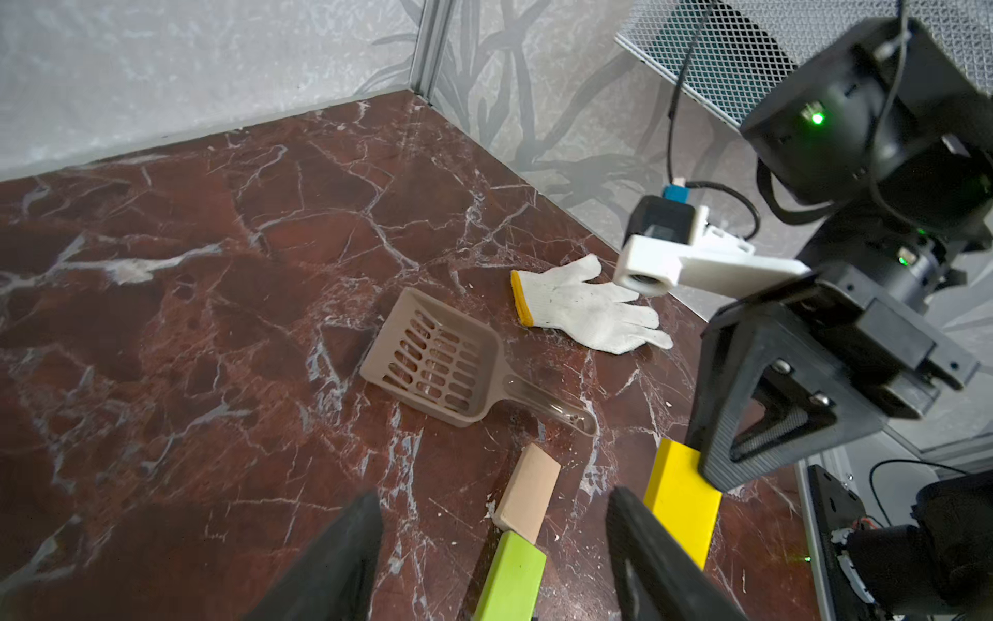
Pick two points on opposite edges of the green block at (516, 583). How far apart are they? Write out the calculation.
Physical span: about 3.3 cm
Edge pixels: (487, 574), (538, 590)
Span in pixels = sqrt((538 - 487)^2 + (590 - 574)^2) = 53 px
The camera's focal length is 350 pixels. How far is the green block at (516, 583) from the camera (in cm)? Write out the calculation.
Distance = focal length * physical span / span in pixels = 350 * 3.3 / 53 = 21.8 cm
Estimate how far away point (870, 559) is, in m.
0.327
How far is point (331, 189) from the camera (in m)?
0.362
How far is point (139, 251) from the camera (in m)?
0.249
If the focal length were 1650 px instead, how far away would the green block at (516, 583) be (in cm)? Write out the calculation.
Distance = focal length * physical span / span in pixels = 1650 * 3.3 / 53 = 102.7 cm
